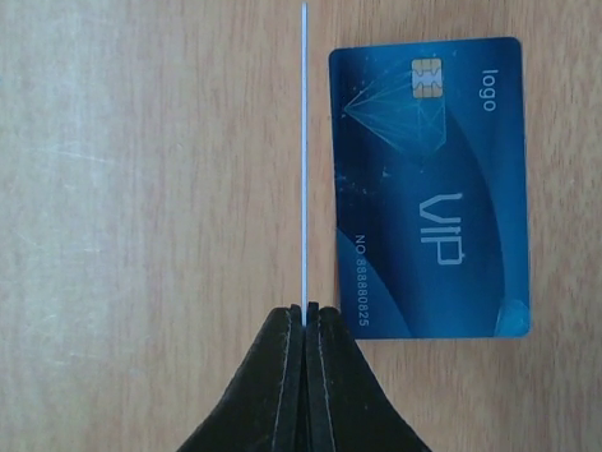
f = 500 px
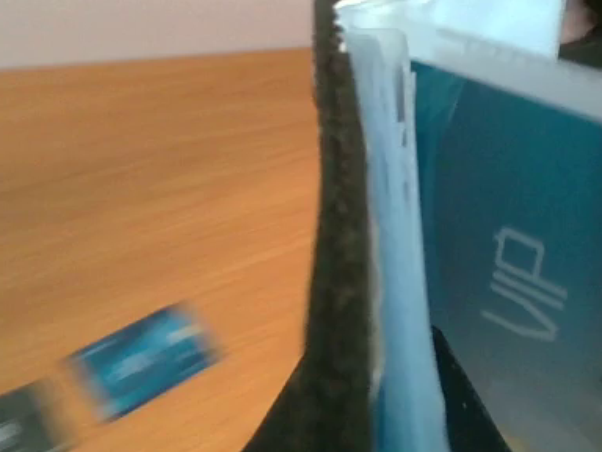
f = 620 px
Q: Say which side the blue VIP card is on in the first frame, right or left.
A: right
